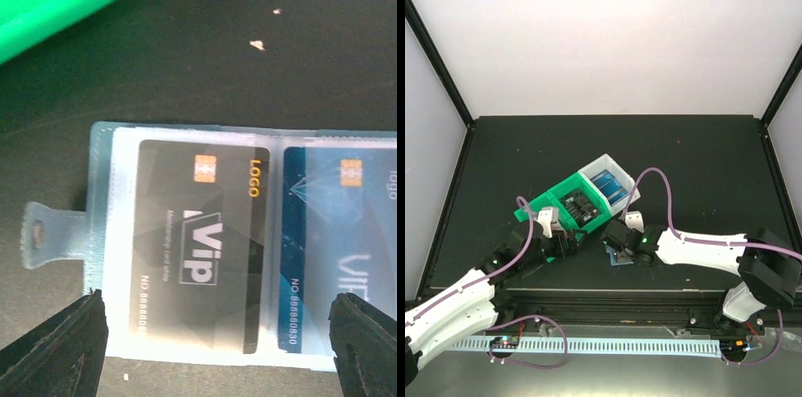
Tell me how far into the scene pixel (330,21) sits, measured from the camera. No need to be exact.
about 0.14 metres
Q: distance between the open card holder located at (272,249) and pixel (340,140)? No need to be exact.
about 0.05 metres
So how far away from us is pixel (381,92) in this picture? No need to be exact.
about 0.14 metres
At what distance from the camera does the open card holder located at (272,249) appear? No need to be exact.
about 0.13 metres
